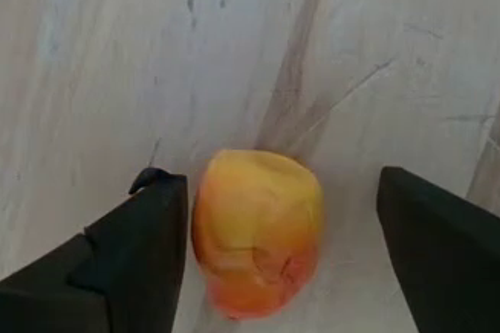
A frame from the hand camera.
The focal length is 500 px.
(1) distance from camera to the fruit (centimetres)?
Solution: 9 centimeters
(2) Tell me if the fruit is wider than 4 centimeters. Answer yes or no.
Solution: no
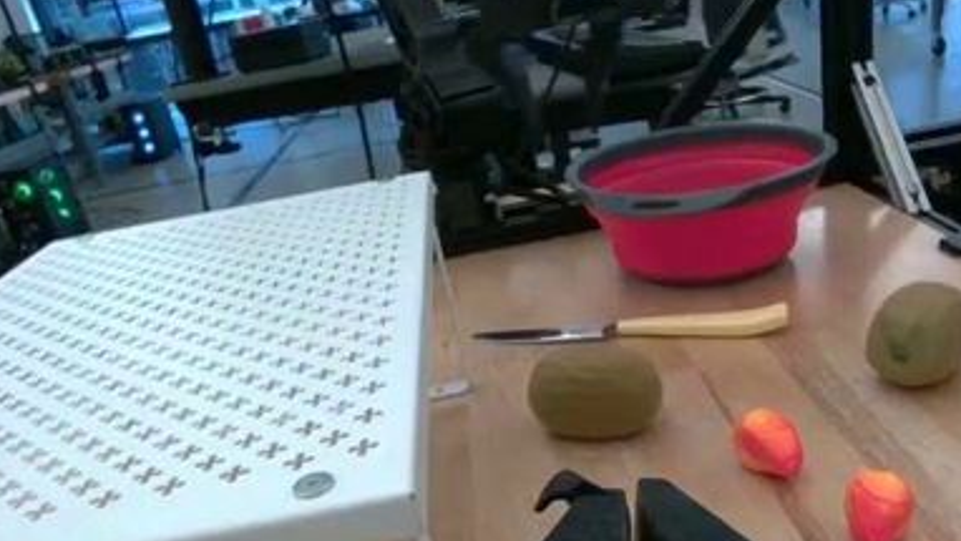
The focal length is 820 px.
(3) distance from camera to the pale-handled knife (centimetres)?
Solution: 52 centimeters
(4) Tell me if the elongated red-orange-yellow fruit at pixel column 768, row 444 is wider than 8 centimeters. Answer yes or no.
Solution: no
